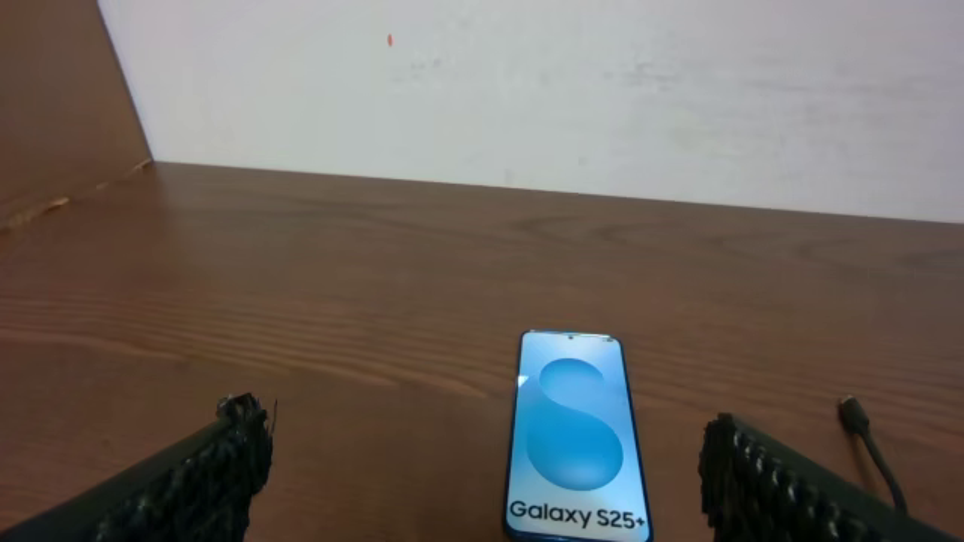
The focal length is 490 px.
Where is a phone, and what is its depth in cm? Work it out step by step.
Position in the image: (574, 476)
Endpoints: (512, 434), (634, 436)
Span in the image = √((634 - 512)² + (436 - 434)²) = 122 px
Actual span ≈ 7.3 cm
Distance = focal length × actual span / span in the image = 490 × 7.3 / 122 = 29.3 cm
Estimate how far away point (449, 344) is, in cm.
37.2
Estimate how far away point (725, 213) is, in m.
0.58
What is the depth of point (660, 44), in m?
0.52
